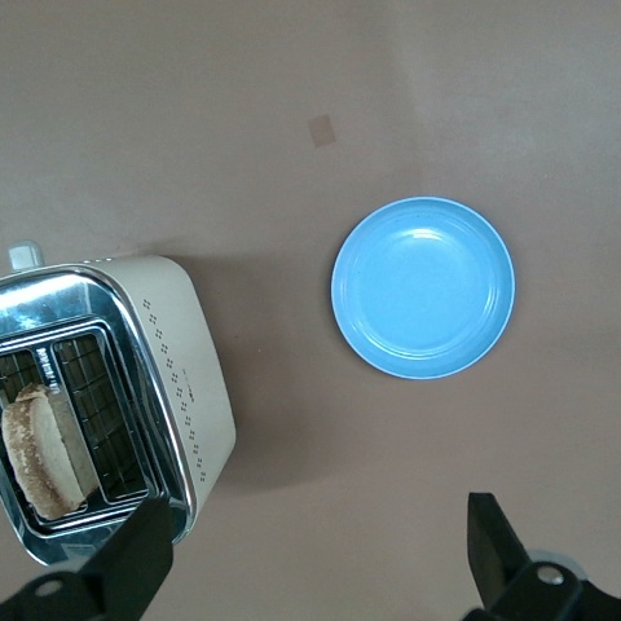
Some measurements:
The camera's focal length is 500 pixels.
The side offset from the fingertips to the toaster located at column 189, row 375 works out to 14 centimeters left.
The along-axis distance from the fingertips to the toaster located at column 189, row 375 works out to 29 centimeters.
